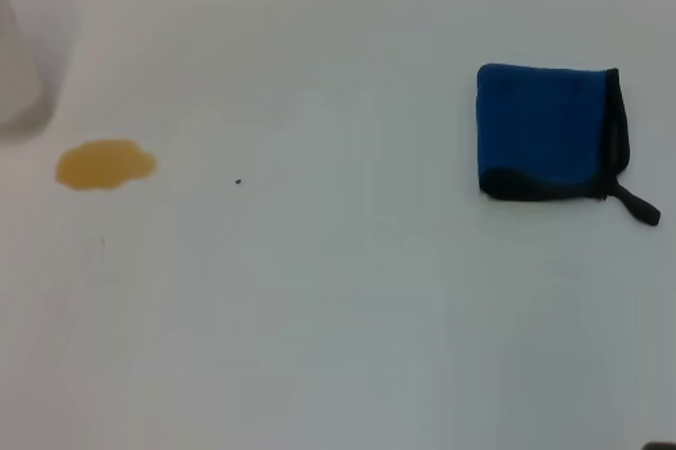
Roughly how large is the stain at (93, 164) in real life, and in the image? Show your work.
True span: about 6.9 cm
Edges: (56, 167), (155, 161)
Apparent span = sqrt((155 - 56)^2 + (167 - 161)^2) = 99 px
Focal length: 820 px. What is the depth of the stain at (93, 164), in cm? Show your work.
Depth = focal length * true span / apparent span = 820 * 6.9 / 99 = 57.2 cm
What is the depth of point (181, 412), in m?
0.498
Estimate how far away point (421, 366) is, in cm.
51.5
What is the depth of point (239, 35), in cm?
66.5
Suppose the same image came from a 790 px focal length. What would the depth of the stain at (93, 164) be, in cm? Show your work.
Depth = focal length * true span / apparent span = 790 * 6.9 / 99 = 55.1 cm
